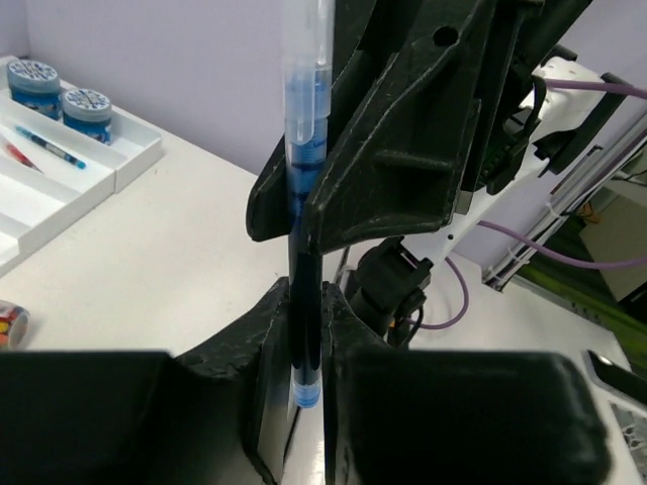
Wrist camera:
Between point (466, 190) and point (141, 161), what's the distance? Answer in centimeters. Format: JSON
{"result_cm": 56.4}
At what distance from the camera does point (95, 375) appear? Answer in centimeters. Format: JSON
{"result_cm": 3.3}
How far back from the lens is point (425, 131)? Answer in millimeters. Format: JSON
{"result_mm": 133}
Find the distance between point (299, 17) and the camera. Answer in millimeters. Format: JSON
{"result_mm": 77}
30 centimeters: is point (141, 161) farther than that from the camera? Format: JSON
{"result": true}
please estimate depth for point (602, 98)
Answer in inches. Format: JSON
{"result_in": 15.7}
